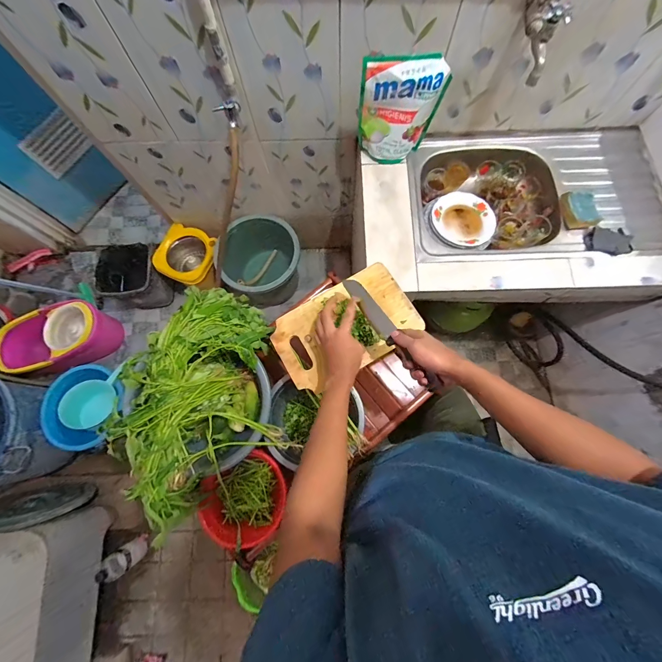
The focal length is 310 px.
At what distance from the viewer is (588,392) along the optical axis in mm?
1145

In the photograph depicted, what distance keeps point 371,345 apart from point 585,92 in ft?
2.820

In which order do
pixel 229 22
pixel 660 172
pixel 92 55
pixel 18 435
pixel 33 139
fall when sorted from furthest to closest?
pixel 33 139 > pixel 18 435 > pixel 660 172 > pixel 92 55 > pixel 229 22

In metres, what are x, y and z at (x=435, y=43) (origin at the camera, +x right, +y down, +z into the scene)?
(0.235, -0.645, 0.690)

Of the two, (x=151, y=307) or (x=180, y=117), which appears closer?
(x=180, y=117)

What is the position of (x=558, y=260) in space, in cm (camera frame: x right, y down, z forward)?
(58.6, -18.1, 79.4)

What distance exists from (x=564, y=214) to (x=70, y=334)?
1877 millimetres

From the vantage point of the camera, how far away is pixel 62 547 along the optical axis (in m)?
1.004

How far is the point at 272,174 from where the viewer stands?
42.34 inches

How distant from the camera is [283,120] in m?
0.875

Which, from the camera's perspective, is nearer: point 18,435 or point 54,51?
point 54,51

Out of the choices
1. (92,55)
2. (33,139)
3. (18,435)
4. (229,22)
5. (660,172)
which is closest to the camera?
(229,22)

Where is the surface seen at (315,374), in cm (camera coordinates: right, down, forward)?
(-3.1, 8.8, 62.2)

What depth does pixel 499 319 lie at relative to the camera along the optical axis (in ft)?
4.649

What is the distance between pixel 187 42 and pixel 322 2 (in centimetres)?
31.4

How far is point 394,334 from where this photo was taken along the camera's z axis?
518mm

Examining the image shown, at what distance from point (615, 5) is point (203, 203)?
1.236 meters

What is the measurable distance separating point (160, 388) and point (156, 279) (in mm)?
980

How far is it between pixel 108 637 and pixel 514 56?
7.259 ft

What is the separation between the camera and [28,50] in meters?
0.718

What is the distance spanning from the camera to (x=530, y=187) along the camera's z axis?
0.899 m

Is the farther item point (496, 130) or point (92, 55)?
point (496, 130)

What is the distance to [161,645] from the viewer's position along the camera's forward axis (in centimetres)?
120.7
